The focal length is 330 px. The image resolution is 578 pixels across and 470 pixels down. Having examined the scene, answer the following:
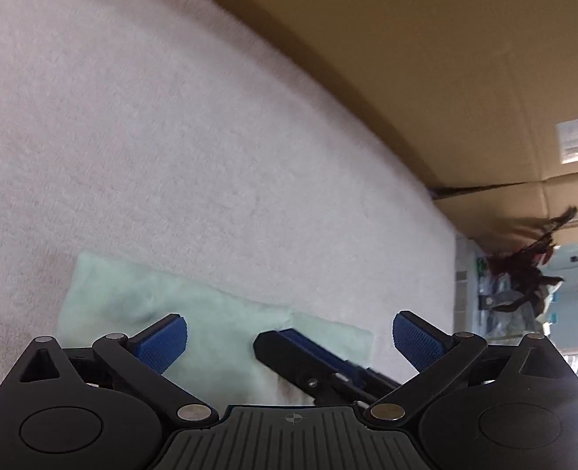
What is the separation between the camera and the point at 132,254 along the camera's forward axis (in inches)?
6.44

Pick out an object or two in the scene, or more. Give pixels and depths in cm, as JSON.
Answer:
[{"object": "cloth", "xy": [215, 326], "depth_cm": 18.0}]

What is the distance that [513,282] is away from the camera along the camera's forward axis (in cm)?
49.8

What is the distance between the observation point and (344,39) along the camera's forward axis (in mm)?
221

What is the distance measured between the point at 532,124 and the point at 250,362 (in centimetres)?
32.0

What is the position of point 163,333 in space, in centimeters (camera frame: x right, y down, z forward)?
(-4.6, 3.6, 11.2)

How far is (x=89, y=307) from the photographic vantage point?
145 mm

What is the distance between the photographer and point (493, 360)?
0.08 m

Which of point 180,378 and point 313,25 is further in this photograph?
point 313,25

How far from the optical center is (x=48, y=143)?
0.443 ft

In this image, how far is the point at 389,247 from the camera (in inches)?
13.00

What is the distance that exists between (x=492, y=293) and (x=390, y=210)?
1.186 feet

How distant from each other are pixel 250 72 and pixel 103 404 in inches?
9.49

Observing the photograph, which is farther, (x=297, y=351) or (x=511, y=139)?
(x=511, y=139)

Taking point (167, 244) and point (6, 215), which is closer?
point (6, 215)

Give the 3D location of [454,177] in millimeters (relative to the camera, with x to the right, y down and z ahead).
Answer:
(212, -73, 381)

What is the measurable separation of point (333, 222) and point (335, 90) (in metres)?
0.13

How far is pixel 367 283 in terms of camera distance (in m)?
0.29
